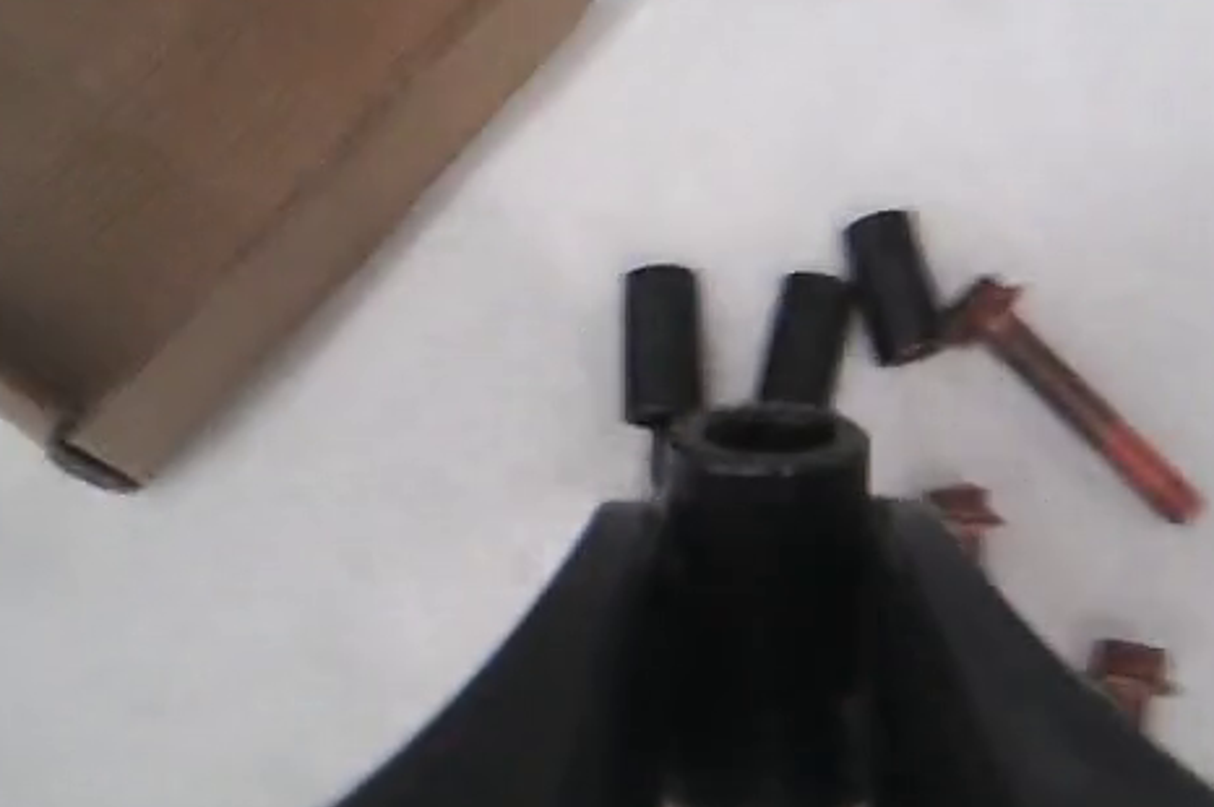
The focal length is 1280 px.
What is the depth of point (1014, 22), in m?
0.267
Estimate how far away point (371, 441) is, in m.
0.240
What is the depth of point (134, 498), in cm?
23.4
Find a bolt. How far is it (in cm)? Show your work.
Position in the image: (980, 318)
Endpoints: (963, 299), (1192, 487)
Apparent span = √((1192 - 963)² + (487 - 299)²) = 296 px
Actual span ≈ 5.7 cm
Depth = focal length × actual span / apparent span = 1280 × 5.7 / 296 = 24.6 cm
